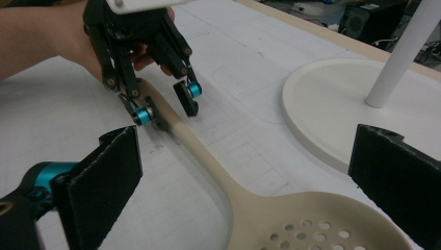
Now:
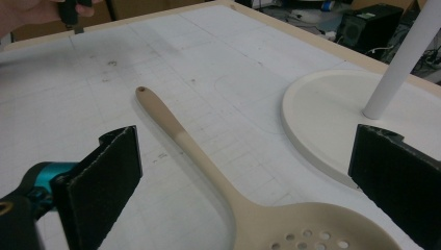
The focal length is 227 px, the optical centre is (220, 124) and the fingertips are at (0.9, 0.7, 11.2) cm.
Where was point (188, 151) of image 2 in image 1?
[185, 142]
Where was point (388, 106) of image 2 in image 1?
[392, 94]
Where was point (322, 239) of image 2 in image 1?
[322, 229]
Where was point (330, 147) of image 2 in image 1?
[331, 136]
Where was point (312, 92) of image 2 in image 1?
[313, 81]
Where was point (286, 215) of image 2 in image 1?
[285, 205]
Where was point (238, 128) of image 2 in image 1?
[237, 118]
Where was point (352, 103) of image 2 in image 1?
[354, 92]
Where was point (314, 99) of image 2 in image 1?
[315, 88]
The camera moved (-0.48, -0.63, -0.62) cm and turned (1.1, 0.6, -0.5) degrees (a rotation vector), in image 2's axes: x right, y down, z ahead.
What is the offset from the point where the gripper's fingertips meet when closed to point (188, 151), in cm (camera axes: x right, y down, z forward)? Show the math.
Match in image 1: (185, 142)
Lens distortion: small
Corrected for the turn = (185, 142) rotated by (-1.1, -0.6, 0.5) degrees = (182, 146)
Parallax in x = 182 - 188 = -6 px, too small to triangulate
Depth by eye ≈ 23.4 cm
Right of the camera = (x - centre x) × depth / focal length = (188 - 220) × 23.4 / 227 = -3.3 cm
Down from the camera = (y - centre y) × depth / focal length = (151 - 124) × 23.4 / 227 = 2.8 cm
Offset = (right, down, depth) - fingertips = (-3.3, 2.8, 23.4) - (0.9, 0.7, 11.2) = (-4.2, 2.1, 12.2) cm
Between the fingers? no
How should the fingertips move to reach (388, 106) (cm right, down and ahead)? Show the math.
Match in image 1: (392, 94)
Lens distortion: small
Corrected for the turn = (392, 94) rotated by (-1.1, -0.6, 0.5) degrees = (388, 100)
Parallax in y = 100 - 106 = -6 px, too small to triangulate
Depth by eye ≈ 27.3 cm
Right of the camera ≈ 20.5 cm
Down from the camera ≈ -2.2 cm
Offset = (right, down, depth) - fingertips = (20.5, -2.2, 27.3) - (0.9, 0.7, 11.2) = (19.6, -2.9, 16.1) cm
Between the fingers? no
